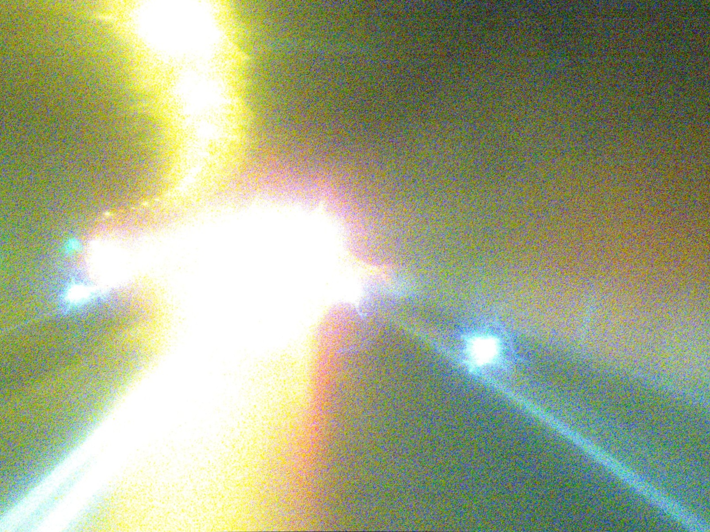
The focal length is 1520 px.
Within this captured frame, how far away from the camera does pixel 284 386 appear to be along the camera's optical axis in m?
30.3

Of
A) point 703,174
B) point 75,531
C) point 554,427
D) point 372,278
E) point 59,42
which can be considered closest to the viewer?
point 75,531

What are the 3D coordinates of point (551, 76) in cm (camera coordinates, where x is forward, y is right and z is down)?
(2033, 263, -252)

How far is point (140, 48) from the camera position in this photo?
28.5 m

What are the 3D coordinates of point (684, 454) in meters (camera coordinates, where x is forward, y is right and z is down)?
(9.70, 2.10, 1.19)

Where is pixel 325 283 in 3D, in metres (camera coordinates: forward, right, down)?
(30.39, -0.60, 0.35)

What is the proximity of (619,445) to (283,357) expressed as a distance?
64.0 feet

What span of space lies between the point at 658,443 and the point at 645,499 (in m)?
1.17

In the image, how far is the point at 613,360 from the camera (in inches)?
679

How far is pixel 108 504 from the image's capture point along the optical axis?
943 centimetres

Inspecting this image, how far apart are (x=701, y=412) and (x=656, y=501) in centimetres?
405

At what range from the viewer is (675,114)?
15299mm

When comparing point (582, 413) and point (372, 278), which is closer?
point (582, 413)

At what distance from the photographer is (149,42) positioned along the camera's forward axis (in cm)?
2838

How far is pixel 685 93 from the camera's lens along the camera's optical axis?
49.2 feet

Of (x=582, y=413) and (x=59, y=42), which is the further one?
(x=59, y=42)

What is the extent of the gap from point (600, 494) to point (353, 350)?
2066 centimetres

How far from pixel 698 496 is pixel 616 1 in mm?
8970

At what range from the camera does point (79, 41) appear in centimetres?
2822

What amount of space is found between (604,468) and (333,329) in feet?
66.0

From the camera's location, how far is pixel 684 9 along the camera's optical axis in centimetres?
1437

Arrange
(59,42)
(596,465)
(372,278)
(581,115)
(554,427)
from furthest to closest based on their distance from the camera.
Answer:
1. (372,278)
2. (59,42)
3. (581,115)
4. (554,427)
5. (596,465)

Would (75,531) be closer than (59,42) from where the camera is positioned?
Yes
